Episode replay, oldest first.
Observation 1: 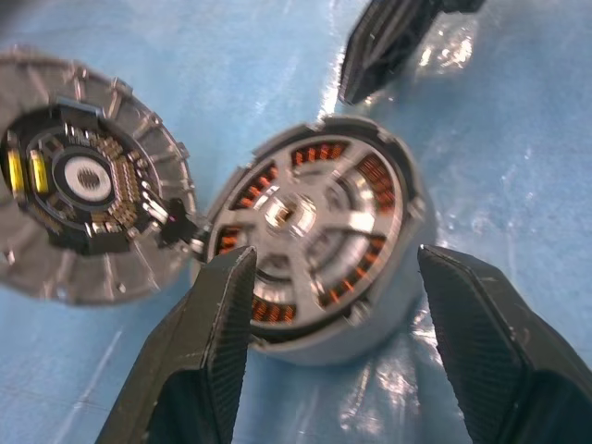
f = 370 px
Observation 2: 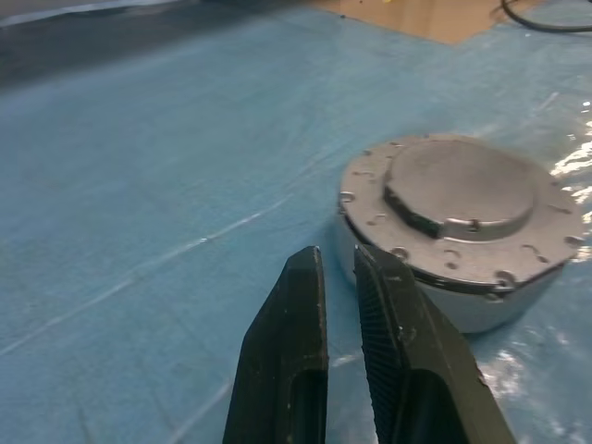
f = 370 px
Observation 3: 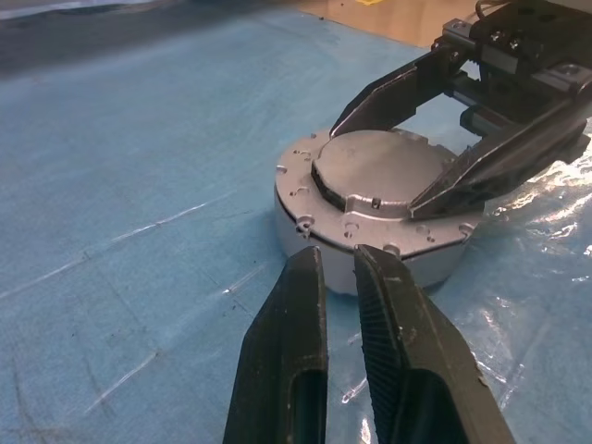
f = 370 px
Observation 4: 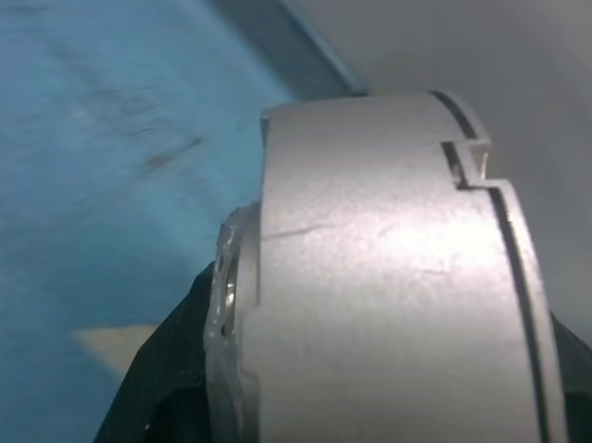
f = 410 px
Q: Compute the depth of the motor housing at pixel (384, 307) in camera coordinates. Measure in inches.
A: 2.2 inches
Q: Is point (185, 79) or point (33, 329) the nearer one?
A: point (33, 329)
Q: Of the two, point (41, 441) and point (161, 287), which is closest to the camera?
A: point (41, 441)
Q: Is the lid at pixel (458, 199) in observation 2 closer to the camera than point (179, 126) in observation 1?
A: yes
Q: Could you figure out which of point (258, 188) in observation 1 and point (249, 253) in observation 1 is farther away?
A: point (258, 188) in observation 1
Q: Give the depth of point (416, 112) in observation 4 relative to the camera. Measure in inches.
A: 2.9 inches
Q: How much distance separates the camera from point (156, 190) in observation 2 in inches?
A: 8.4 inches
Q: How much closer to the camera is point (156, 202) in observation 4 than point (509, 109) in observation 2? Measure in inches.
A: 3.9 inches
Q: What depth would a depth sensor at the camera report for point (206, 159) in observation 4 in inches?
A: 9.3 inches
